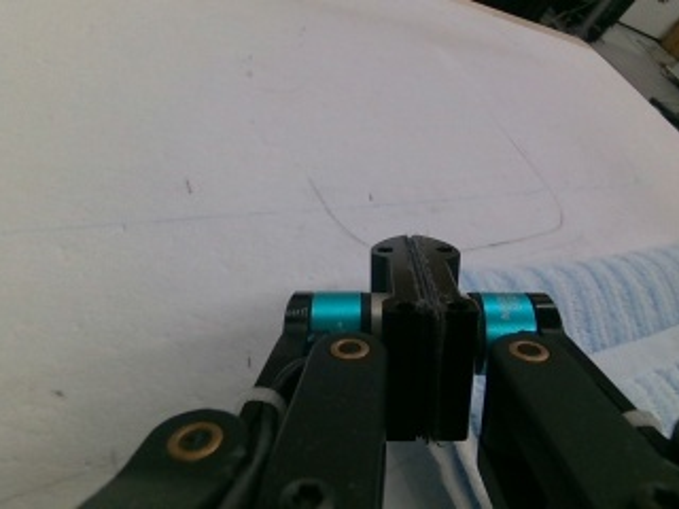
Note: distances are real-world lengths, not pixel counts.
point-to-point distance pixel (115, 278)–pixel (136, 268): 6 millimeters
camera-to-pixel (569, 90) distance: 383 millimeters
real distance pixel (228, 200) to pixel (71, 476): 80 millimeters
